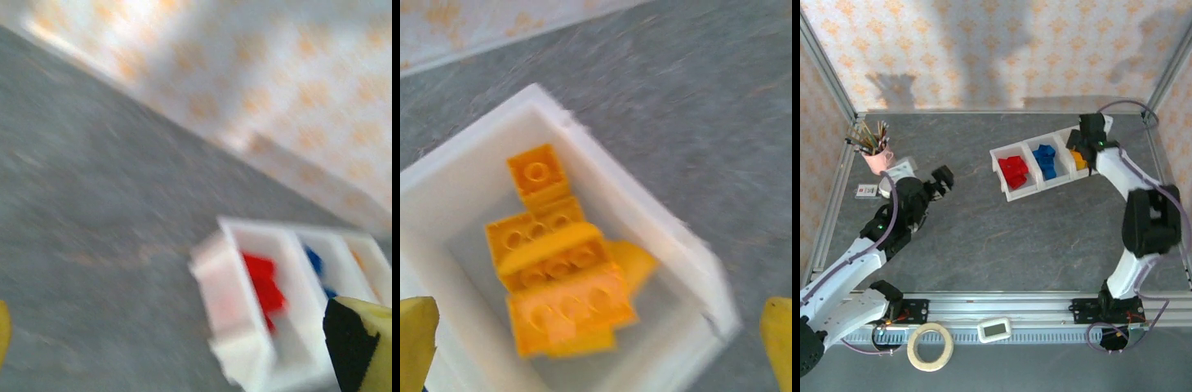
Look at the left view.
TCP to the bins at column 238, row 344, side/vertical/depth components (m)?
Right: 0.075 m, down: 0.203 m, forward: 0.158 m
